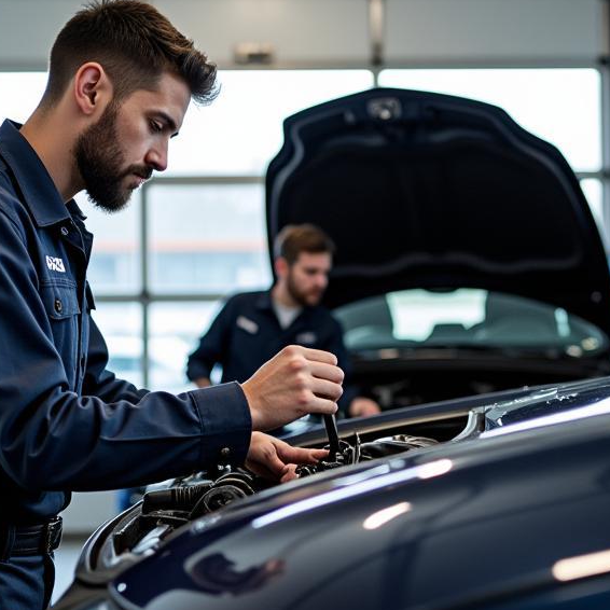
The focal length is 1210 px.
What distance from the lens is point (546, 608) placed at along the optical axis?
65 cm

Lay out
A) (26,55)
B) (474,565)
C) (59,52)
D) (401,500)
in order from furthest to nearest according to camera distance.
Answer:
(26,55) → (59,52) → (401,500) → (474,565)

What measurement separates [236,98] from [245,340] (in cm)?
363

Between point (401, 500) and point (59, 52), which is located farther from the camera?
point (59, 52)

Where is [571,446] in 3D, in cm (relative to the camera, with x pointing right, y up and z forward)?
(19, -10, 86)

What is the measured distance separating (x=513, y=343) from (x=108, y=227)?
4.39 metres

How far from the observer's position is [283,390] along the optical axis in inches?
51.8

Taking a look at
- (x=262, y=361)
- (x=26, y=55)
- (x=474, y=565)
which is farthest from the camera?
(x=26, y=55)

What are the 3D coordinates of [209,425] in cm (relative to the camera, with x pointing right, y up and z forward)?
(-10, -13, 130)

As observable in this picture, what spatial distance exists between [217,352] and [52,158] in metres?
2.98

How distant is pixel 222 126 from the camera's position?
25.3 feet

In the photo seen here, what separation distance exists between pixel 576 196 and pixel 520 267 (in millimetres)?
441

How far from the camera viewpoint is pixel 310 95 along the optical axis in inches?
307

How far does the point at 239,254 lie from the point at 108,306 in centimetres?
89

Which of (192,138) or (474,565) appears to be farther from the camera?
(192,138)

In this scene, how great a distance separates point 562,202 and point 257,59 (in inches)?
186

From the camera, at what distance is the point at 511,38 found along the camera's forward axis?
7839mm

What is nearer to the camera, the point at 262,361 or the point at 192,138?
the point at 262,361

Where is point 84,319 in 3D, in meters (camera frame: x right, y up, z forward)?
(-0.29, -0.02, 1.59)

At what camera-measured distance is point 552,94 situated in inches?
312

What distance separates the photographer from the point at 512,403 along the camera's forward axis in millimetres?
1444

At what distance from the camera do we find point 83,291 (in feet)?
5.25

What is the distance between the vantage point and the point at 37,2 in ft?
24.9
